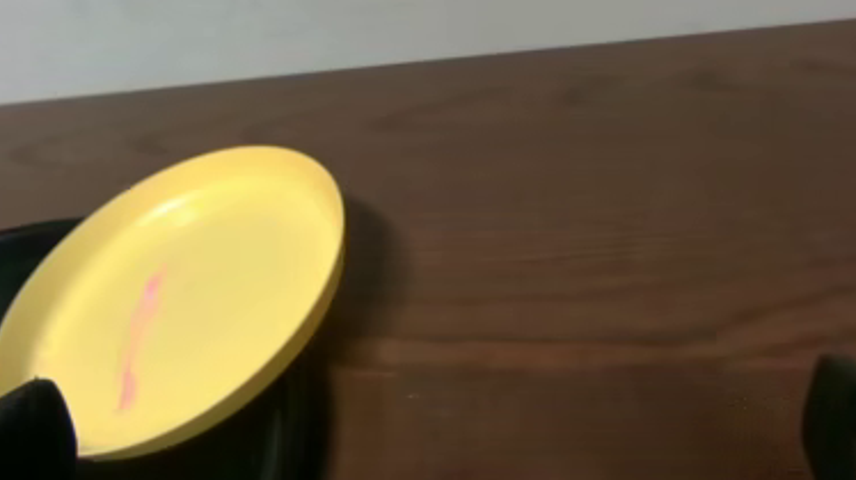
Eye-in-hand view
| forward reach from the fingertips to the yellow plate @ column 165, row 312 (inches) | 9.0 |
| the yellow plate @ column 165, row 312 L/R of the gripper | left |
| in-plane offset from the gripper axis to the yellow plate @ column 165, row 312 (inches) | 4.9 left, then 5.9 down |
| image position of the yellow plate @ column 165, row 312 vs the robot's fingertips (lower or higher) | higher |
